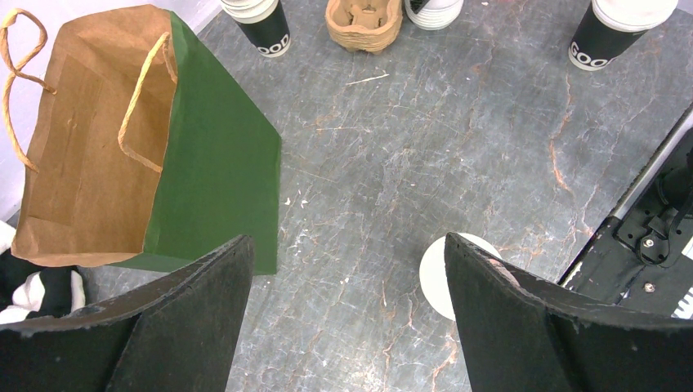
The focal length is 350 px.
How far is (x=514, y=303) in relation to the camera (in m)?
0.084

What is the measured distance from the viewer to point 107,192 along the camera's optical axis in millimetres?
350

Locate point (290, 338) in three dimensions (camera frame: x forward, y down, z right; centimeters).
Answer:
(47.3, 19.0, -8.3)

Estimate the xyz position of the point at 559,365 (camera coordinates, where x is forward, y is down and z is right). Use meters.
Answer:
(0.066, 0.032, 0.039)

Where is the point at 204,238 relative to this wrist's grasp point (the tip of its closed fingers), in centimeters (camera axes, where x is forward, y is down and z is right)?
(16.2, 1.8, -12.8)

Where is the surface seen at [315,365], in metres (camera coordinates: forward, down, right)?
(0.460, 0.220, -0.048)

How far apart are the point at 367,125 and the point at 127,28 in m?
0.321

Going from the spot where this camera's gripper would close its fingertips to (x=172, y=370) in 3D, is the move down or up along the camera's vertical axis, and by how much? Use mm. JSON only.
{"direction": "down", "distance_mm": 21}

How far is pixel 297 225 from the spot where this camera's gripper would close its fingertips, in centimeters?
37.3

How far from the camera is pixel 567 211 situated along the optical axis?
470 mm

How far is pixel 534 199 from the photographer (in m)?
0.480

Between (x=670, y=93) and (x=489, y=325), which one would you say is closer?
(x=489, y=325)

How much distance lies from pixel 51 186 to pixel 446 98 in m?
0.486

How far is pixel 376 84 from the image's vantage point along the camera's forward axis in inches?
21.98

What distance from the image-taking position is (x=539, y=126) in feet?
1.662

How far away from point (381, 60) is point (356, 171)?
0.630 ft

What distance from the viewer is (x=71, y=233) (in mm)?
307

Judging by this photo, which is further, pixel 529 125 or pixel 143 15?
pixel 529 125

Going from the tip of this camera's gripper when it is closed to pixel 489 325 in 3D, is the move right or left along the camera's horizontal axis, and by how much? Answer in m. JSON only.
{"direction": "right", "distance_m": 0.041}

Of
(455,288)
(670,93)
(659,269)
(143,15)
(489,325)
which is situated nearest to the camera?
(489,325)

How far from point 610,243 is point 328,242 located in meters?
0.370

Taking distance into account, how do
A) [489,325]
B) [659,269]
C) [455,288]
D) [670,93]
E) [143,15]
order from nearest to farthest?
1. [489,325]
2. [455,288]
3. [143,15]
4. [659,269]
5. [670,93]

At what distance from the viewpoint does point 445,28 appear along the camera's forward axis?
0.567m

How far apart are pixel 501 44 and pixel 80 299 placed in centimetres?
72.5

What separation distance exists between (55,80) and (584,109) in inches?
24.73

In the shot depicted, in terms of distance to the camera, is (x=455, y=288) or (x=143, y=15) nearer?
(x=455, y=288)

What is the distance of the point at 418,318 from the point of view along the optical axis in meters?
0.459
